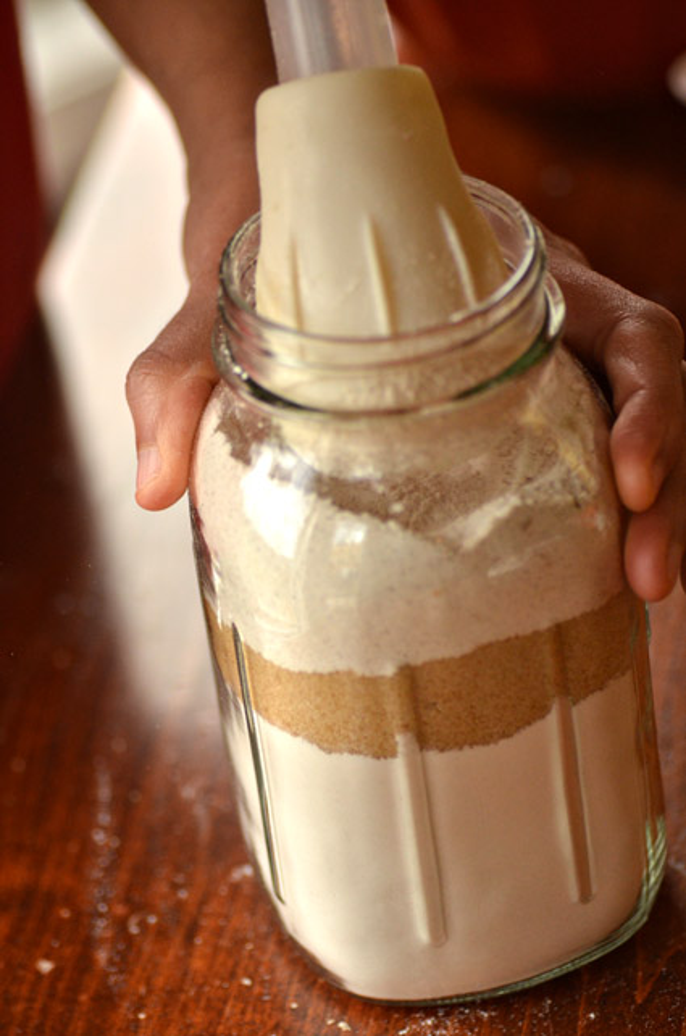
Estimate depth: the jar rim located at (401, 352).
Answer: 19 inches
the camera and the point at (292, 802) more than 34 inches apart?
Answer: no
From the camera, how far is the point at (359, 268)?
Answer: 19 inches
